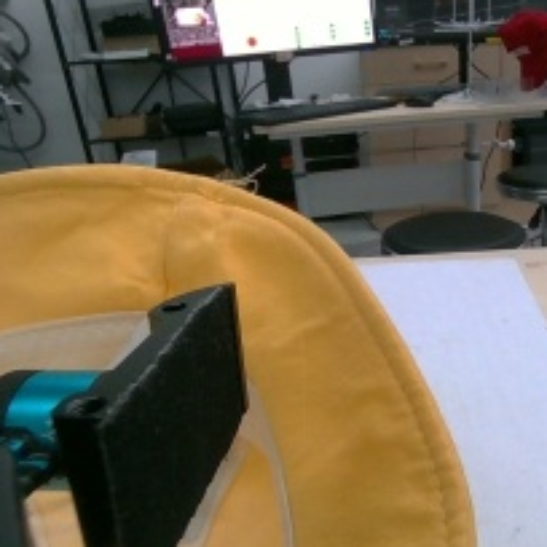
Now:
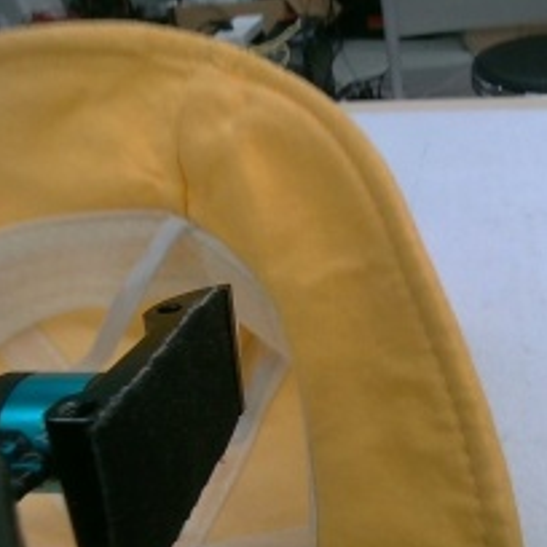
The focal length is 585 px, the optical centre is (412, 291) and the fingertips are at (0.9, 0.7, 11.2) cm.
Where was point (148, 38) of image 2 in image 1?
[144, 175]
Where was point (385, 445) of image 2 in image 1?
[352, 449]
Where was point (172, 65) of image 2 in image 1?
[162, 195]
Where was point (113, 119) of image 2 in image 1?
[106, 237]
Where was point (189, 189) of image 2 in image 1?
[170, 288]
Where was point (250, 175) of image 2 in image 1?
[229, 270]
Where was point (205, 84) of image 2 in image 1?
[190, 207]
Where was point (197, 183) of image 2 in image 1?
[179, 282]
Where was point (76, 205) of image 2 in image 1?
[61, 312]
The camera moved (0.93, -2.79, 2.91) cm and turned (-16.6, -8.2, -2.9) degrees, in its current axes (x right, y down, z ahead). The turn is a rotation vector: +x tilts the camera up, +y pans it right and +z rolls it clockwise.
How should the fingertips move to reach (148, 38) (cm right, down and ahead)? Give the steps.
In image 1: (144, 175)
Lens distortion: small
With the camera's turn undone = (144, 175) rotated by (16.6, 8.2, 2.9) degrees = (228, -18)
Disparity in x = 228 − 148 = 80 px
Pixels from centre = 228 − 412 = -184 px
Depth = (focal length × move right − pixels from centre × move ahead) ÷ disparity = (585 × 0.93 − (-184) × 2.91) ÷ 80 = (544.05 − (-535.44)) ÷ 80 = 1079.49 ÷ 80 = 13.5 cm
Right of the camera = (x − centre x) × depth ÷ focal length = (148 − 412) × 13.5 ÷ 585 = -6.1 cm
Down from the camera = (y − centre y) × depth ÷ focal length = (38 − 291) × 13.5 ÷ 585 = -5.8 cm
Offset = (right, down, depth) − fingertips = (-6.1, -5.8, 13.5) − (0.9, 0.7, 11.2) = (-7.0, -6.5, 2.3) cm
Between the fingers? no
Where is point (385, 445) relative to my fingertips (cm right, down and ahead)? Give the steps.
In image 1: (352, 449)
Lens distortion: small
With the camera's turn undone = (352, 449) rotated by (16.6, 8.2, 2.9) degrees = (434, 274)
Disparity in y = 274 − 445 = -171 px
Pixels from centre = 274 − 291 = -17 px
Depth = (focal length × move down − pixels from centre × move ahead) ÷ disparity = (585 × (-2.79) − (-17) × 2.91) ÷ (-171) = (-1632.15 − (-49.47)) ÷ (-171) = -1582.68 ÷ (-171) = 9.3 cm
Right of the camera = (x − centre x) × depth ÷ focal length = (385 − 412) × 9.3 ÷ 585 = -0.4 cm
Down from the camera = (y − centre y) × depth ÷ focal length = (445 − 291) × 9.3 ÷ 585 = 2.4 cm
Offset = (right, down, depth) − fingertips = (-0.4, 2.4, 9.3) − (0.9, 0.7, 11.2) = (-1.3, 1.7, -1.9) cm
Between the fingers? maybe
